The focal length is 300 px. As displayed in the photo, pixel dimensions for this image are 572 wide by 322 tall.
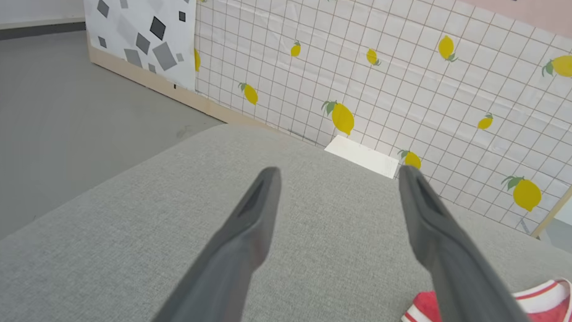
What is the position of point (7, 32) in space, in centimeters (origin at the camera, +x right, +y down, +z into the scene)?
(-124.1, -57.3, 143.2)

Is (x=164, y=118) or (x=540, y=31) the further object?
(x=164, y=118)

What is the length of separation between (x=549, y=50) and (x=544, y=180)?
1.189 ft

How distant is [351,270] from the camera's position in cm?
28.1

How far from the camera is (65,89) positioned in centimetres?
120.8

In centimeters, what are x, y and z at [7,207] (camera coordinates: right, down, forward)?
(-63.6, 10.8, 75.0)

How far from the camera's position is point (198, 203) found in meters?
0.337

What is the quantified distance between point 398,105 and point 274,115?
0.429m

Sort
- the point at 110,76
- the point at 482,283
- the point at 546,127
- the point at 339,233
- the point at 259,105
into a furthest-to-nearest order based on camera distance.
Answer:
1. the point at 110,76
2. the point at 259,105
3. the point at 546,127
4. the point at 339,233
5. the point at 482,283

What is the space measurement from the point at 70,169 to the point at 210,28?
59.1cm

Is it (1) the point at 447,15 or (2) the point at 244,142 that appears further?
(1) the point at 447,15

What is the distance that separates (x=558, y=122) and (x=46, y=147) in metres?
1.407

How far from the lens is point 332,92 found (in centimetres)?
93.7

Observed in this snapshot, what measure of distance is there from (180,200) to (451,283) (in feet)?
1.025

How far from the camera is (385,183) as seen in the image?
0.426m

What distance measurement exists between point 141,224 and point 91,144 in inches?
31.72

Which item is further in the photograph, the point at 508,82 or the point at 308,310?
the point at 508,82

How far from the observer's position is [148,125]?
1.102 metres

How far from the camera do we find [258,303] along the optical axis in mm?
246

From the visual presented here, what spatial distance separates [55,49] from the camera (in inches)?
58.40

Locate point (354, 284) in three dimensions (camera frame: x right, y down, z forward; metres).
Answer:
(0.062, 0.112, 0.269)

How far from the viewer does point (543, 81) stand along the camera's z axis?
0.662 meters

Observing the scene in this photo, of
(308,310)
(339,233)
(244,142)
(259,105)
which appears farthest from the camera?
(259,105)
